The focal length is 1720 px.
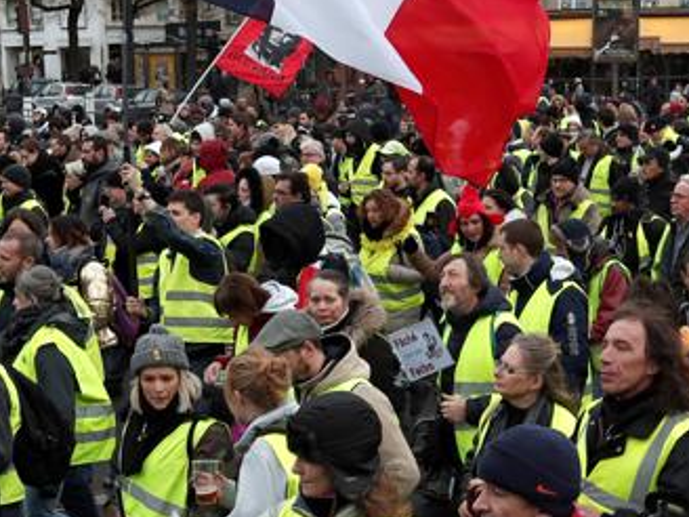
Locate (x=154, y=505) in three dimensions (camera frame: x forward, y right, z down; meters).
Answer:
(6.41, -0.72, 0.93)

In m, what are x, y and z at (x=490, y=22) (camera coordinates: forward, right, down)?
(7.03, 0.58, -0.94)

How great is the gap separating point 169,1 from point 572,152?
173ft

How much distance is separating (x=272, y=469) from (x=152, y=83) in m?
66.3

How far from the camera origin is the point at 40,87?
55.2m

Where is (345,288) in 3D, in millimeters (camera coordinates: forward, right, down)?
(7090, 3, 126)

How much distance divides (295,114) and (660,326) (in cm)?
2820

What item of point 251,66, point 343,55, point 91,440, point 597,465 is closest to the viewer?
point 597,465

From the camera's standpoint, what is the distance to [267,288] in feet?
25.2

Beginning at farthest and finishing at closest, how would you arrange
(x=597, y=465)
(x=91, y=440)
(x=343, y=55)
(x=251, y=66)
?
1. (x=251, y=66)
2. (x=91, y=440)
3. (x=343, y=55)
4. (x=597, y=465)

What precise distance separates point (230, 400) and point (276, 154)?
11636 mm

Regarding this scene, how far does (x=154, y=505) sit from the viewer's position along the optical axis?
21.0 ft

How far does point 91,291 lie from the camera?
380 inches

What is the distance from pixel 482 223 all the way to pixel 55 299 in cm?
385

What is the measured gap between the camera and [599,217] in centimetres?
1479

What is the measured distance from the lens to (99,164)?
1507 centimetres

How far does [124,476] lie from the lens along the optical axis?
6510 mm

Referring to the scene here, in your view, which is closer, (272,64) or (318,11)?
(318,11)

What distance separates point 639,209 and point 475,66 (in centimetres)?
685

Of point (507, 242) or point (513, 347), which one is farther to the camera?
point (507, 242)

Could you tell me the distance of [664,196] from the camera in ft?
47.5

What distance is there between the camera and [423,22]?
6985mm
